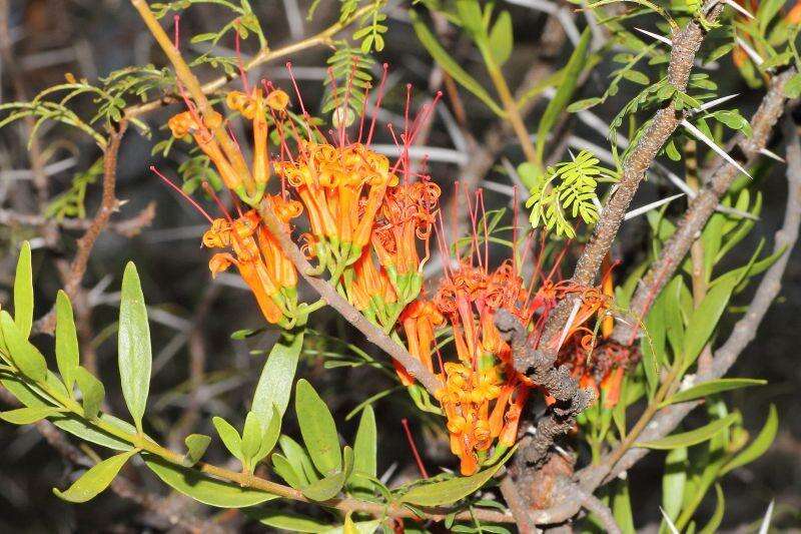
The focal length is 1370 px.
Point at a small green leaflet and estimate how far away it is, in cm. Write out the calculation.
Location: (133, 346)
Edges: (131, 261), (139, 430)
Apparent span = √((139 − 131)² + (430 − 261)²) = 169 px
True span ≈ 4.1 cm
Distance from the camera = focal length × true span / apparent span = 1370 × 4.1 / 169 = 33.2 cm
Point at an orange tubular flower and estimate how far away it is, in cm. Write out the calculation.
Location: (257, 257)
Edges: (238, 218), (285, 318)
Apparent span = √((285 − 238)² + (318 − 218)²) = 110 px
True span ≈ 2.7 cm
Distance from the camera = focal length × true span / apparent span = 1370 × 2.7 / 110 = 33.6 cm
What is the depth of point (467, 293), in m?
0.344
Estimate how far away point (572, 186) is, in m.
0.323
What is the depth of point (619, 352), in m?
0.385
